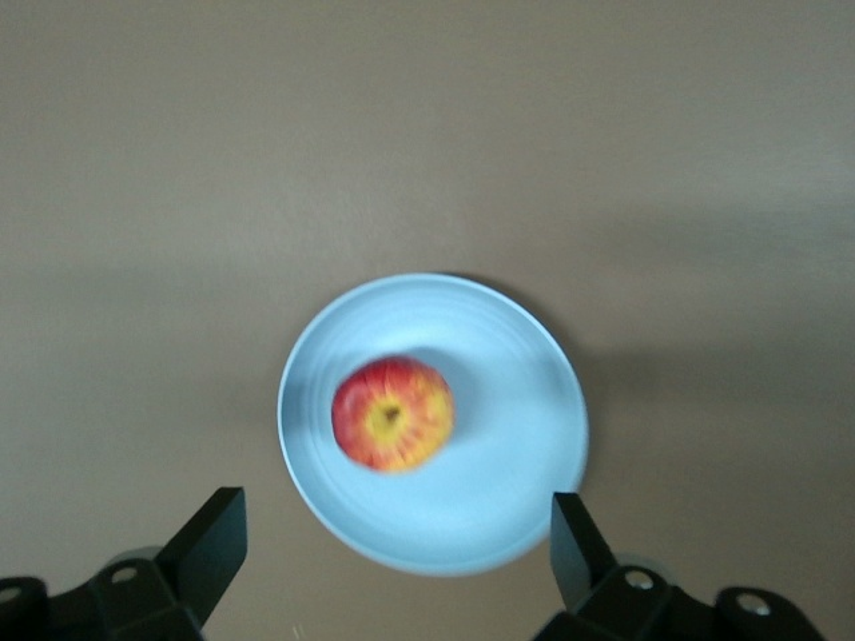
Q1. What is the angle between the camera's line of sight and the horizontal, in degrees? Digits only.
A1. 77

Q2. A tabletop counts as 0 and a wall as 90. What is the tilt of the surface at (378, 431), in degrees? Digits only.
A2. 6

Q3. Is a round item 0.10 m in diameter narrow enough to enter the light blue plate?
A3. yes

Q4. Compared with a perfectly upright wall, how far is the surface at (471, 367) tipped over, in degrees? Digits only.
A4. 85

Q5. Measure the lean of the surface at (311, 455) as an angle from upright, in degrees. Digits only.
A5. 61

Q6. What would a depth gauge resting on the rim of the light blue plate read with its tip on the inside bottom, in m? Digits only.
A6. 0.02

